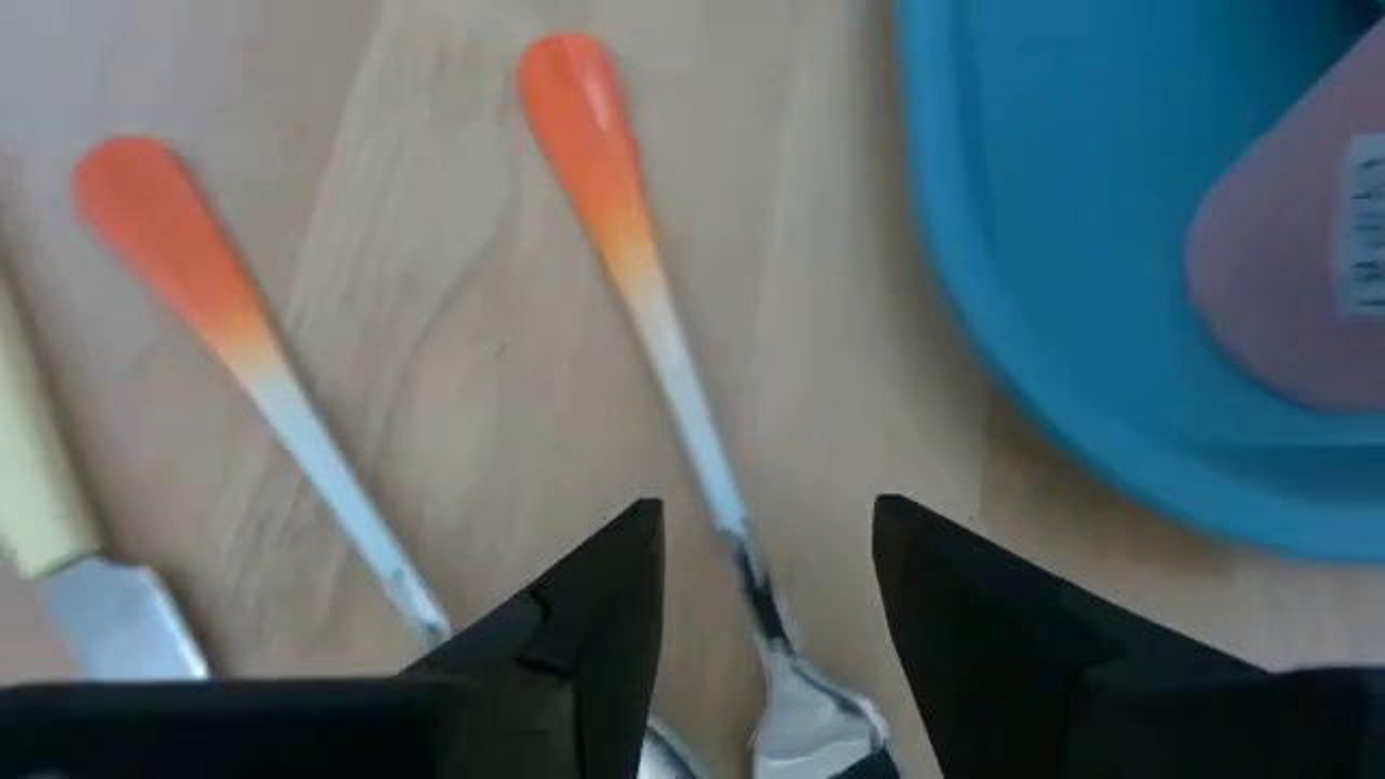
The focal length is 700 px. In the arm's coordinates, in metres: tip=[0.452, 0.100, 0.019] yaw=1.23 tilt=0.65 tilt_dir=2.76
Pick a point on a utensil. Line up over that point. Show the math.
Utensil: pixel (819, 734)
Going straight down, the gripper lands at: (752, 534)
Error right in the image: about 0.011 m
Error up in the image: about -0.033 m
Image right, in the arm's axes = (cos(yaw), sin(yaw)) = (cos(1.23), sin(1.23)) = (0.334, 0.942)
Image up, in the arm's axes = (-sin(yaw), cos(yaw)) = (-0.942, 0.334)
Move = error right * image right + error up * image up = 0.011 * (0.334, 0.942) + (-0.033) * (-0.942, 0.334) = (0.035, -0.001) m
Goal = tip + move = (0.452, 0.100) + (0.035, -0.001) = (0.487, 0.099) m
Distance to move = sqrt(0.035^2 + (-0.001)^2) = 0.035 m
Already lined up (within 0.02 m)? 0.035 >= 0.02, so no
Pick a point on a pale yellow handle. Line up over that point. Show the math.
Pale yellow handle: pixel (46, 526)
Going straight down, the gripper lands at: (752, 534)
Error right in the image: about -0.126 m
Error up in the image: about 0.001 m
Image right, in the arm's axes = (cos(yaw), sin(yaw)) = (cos(1.23), sin(1.23)) = (0.334, 0.942)
Image up, in the arm's axes = (-sin(yaw), cos(yaw)) = (-0.942, 0.334)
Move = error right * image right + error up * image up = -0.126 * (0.334, 0.942) + 0.001 * (-0.942, 0.334) = (-0.043, -0.118) m
Goal = tip + move = (0.452, 0.100) + (-0.043, -0.118) = (0.409, -0.018) m
Distance to move = sqrt((-0.043)^2 + (-0.118)^2) = 0.126 m
Already lined up (within 0.02 m)? 0.126 >= 0.02, so no
